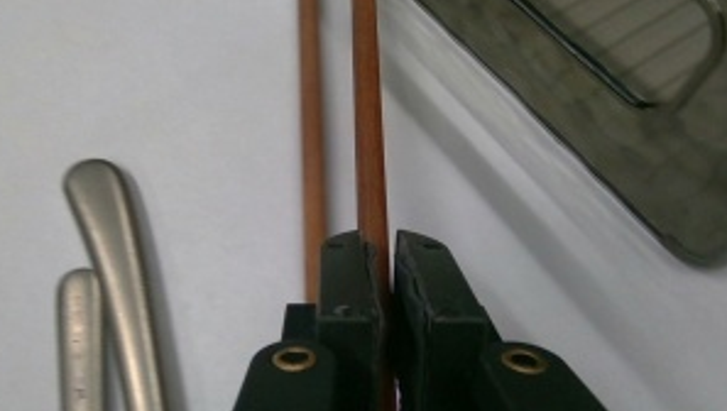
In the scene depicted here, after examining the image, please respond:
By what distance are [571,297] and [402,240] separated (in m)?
0.068

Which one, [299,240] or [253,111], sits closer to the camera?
[299,240]

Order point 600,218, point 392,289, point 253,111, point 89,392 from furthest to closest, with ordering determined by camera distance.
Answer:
point 253,111, point 600,218, point 89,392, point 392,289

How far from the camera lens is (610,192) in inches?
6.09

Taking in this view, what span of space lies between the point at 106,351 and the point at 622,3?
0.194 metres

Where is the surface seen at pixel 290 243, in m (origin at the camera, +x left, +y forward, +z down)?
(0.021, 0.149, 0.011)

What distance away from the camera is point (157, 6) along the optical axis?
7.72 inches

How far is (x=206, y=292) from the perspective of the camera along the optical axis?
0.143m

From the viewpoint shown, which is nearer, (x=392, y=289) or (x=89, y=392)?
(x=392, y=289)

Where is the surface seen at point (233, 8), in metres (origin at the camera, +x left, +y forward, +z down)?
(0.047, 0.194, -0.071)

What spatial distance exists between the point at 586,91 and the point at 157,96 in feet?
0.428

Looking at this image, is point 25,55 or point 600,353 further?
point 25,55

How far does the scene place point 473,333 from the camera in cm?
7.3

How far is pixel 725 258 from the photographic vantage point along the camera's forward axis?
0.452 feet

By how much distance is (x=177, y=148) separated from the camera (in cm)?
16.6

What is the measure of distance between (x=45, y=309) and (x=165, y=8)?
0.116 meters

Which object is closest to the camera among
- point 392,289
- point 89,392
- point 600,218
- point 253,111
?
point 392,289

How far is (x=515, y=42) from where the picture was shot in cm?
15.7

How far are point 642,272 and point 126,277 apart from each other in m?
0.138

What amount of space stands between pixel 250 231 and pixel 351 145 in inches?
1.60

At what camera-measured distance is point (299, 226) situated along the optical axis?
0.496 feet

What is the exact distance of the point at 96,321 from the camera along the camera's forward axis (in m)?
0.137

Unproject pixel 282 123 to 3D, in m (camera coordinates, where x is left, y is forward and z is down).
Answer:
(0.026, 0.169, -0.026)
